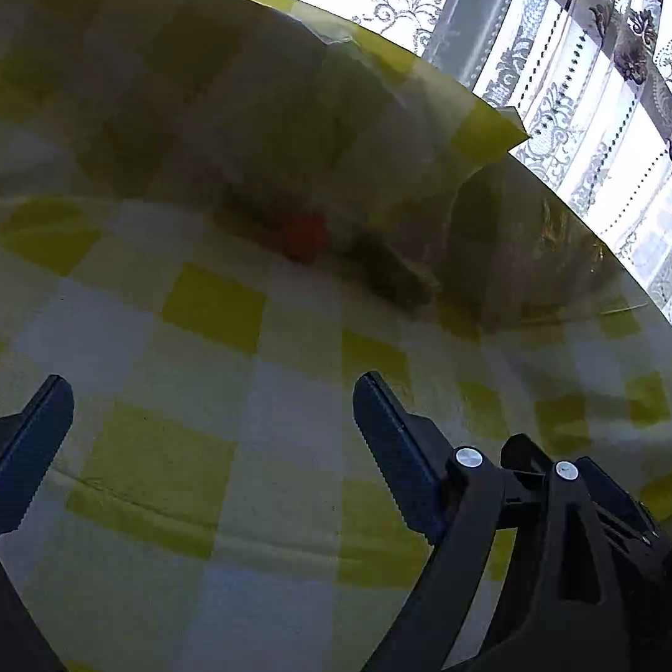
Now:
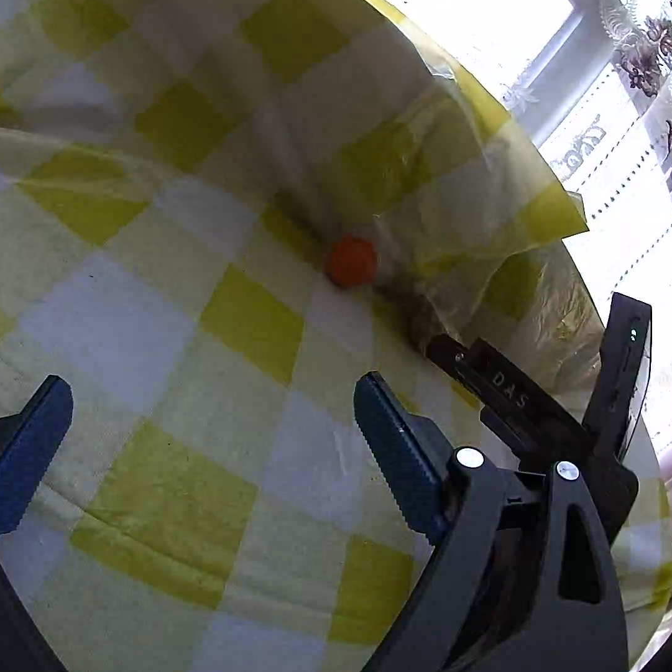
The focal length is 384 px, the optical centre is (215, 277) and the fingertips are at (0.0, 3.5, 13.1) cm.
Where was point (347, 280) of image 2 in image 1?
[304, 253]
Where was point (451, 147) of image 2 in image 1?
[365, 103]
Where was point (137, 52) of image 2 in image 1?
[68, 105]
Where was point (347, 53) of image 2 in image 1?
[246, 50]
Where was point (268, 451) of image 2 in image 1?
[240, 413]
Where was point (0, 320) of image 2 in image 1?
out of view
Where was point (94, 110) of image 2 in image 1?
[45, 165]
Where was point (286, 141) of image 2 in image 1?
[215, 146]
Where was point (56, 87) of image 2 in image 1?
[9, 155]
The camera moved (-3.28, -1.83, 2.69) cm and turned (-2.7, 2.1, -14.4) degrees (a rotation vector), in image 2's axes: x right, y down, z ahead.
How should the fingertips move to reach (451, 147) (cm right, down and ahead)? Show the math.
In image 1: (365, 103)
Lens distortion: too large to triangulate
Estimated depth ≈ 21.7 cm
Right of the camera ≈ 16.2 cm
Down from the camera ≈ -9.0 cm
From the fingertips = (right, down, depth) − fingertips = (16.2, -9.0, 21.7) − (0.0, 3.5, 13.1) = (16.2, -12.5, 8.6) cm
Between the fingers? no
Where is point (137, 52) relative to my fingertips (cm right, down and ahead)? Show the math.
In image 1: (68, 105)
Lens distortion: too large to triangulate
Estimated depth ≈ 23.7 cm
Right of the camera ≈ -5.6 cm
Down from the camera ≈ -16.1 cm
From the fingertips = (right, down, depth) − fingertips = (-5.6, -16.1, 23.7) − (0.0, 3.5, 13.1) = (-5.6, -19.6, 10.6) cm
Between the fingers? no
